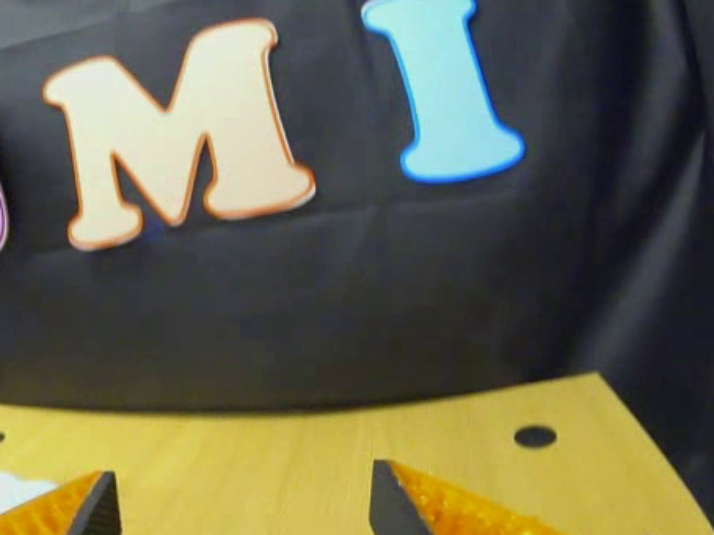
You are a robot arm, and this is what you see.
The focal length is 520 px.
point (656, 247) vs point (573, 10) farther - Point (656, 247)
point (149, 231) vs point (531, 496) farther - Point (149, 231)
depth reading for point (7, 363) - 70.1 centimetres
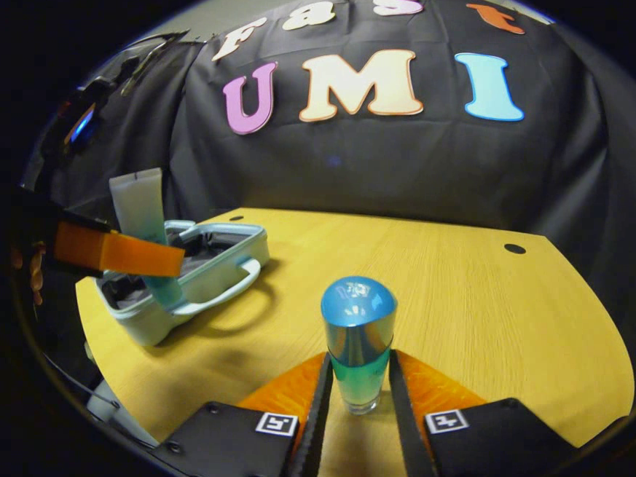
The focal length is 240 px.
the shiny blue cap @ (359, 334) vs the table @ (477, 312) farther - The table
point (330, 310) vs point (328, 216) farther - Point (328, 216)
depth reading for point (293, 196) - 79.9 centimetres
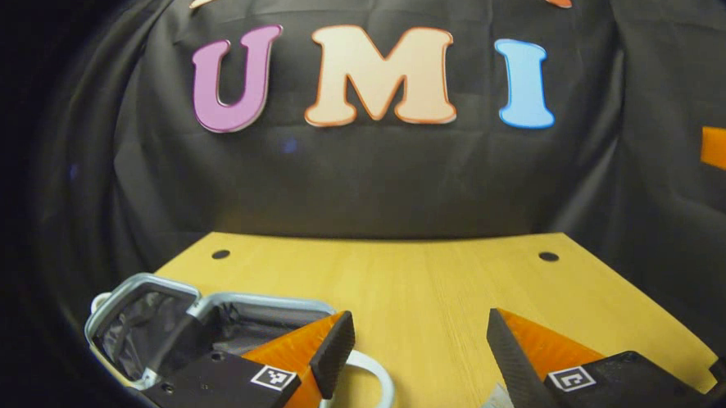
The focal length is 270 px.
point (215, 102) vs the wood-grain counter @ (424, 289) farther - Point (215, 102)
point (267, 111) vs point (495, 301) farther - Point (267, 111)
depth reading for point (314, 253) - 62.4 centimetres
